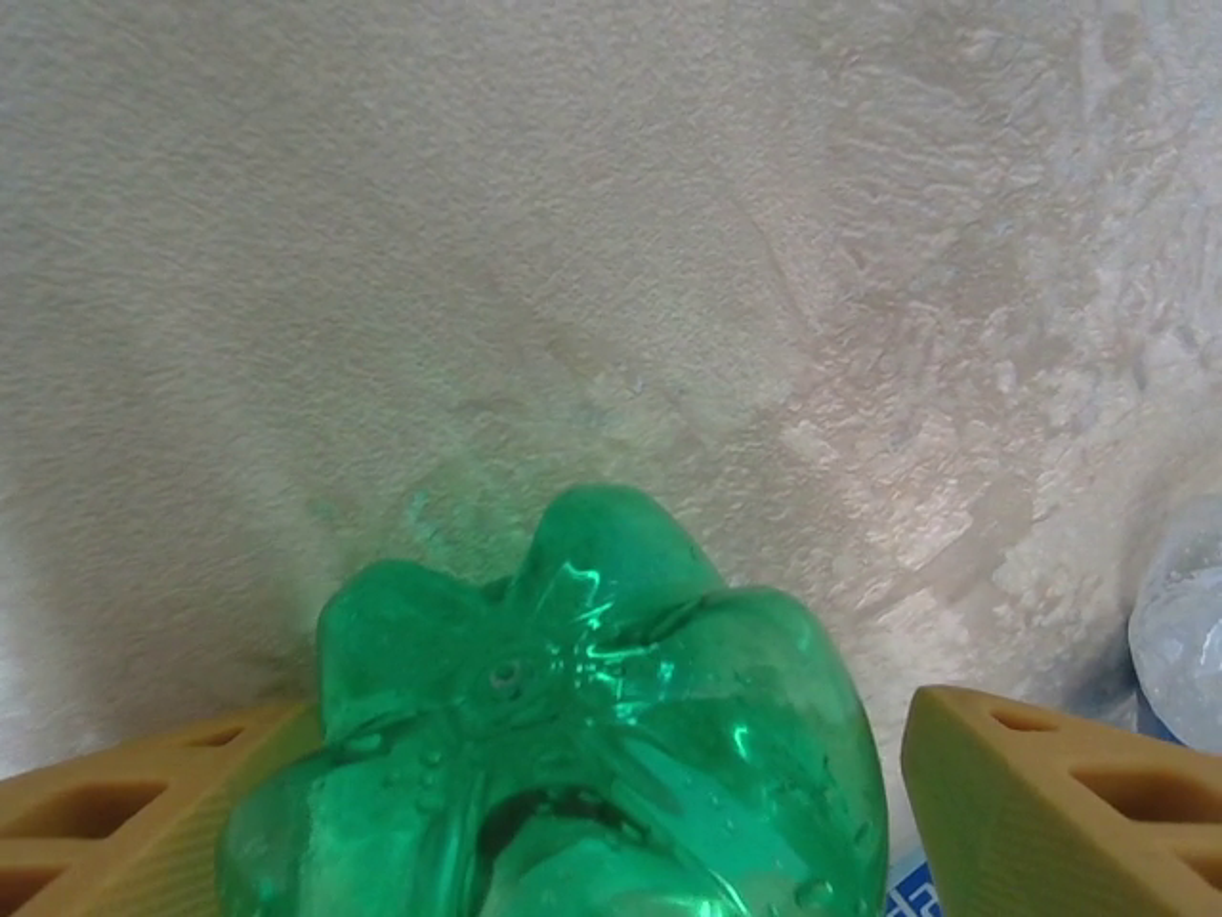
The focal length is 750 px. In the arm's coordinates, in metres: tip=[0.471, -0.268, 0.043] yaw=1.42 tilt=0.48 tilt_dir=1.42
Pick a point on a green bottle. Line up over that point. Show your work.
Green bottle: pixel (573, 746)
Going straight down, the gripper lands at: (545, 631)
Gap right in the image: about -0.013 m (measured in the arm's xy plane; from this camera angle, the point appears right of the landing spot)
Gap up in the image: about 0.019 m (measured in the arm's xy plane; from this camera angle, the point appears below the landing spot)
Image right, in the arm's axes = (cos(yaw), sin(yaw)) = (cos(1.42), sin(1.42)) = (0.150, 0.989)
Image up, in the arm's axes = (-sin(yaw), cos(yaw)) = (-0.989, 0.150)
Move = gap right * image right + gap up * image up = -0.013 * (0.150, 0.989) + 0.019 * (-0.989, 0.150) = (-0.021, -0.010) m
Goal = tip + move = (0.471, -0.268) + (-0.021, -0.010) = (0.450, -0.278) m
Length of the move = sqrt((-0.021)^2 + (-0.010)^2) = 0.023 m
Lined up before moving (within 0.02 m)? 0.023 >= 0.02, so no
